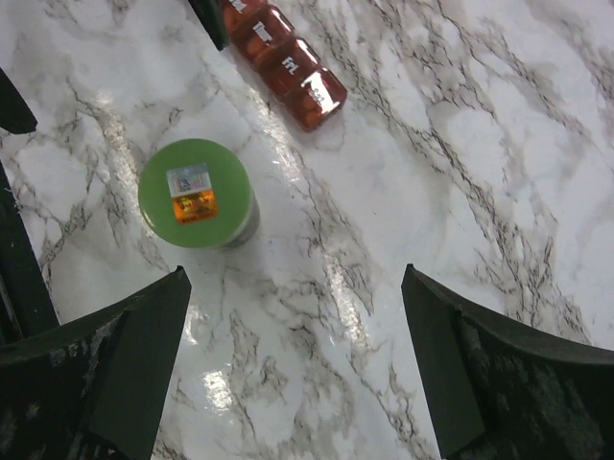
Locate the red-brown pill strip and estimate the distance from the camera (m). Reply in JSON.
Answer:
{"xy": [285, 65], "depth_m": 0.257}

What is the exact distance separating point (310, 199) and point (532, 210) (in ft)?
0.576

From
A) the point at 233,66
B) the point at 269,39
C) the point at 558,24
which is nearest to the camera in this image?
the point at 269,39

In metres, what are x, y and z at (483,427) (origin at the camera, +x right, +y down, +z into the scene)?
(0.038, 0.044, 0.083)

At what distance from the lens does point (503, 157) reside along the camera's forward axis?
29.3cm

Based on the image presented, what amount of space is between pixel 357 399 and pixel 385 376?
0.026 metres

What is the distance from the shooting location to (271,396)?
26.9 centimetres

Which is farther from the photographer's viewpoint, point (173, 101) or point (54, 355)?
point (173, 101)

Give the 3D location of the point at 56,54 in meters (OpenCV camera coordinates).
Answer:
(-0.182, -0.128, 0.267)

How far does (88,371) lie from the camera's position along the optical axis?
0.083 m

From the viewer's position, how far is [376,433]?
0.274m

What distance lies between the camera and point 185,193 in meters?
0.166

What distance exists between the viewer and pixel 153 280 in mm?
266

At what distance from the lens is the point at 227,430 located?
26.5cm

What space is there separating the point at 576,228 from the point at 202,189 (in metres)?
0.290

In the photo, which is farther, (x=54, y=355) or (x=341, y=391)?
(x=341, y=391)

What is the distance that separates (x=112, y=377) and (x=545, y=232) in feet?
1.018

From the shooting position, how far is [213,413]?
26.5cm
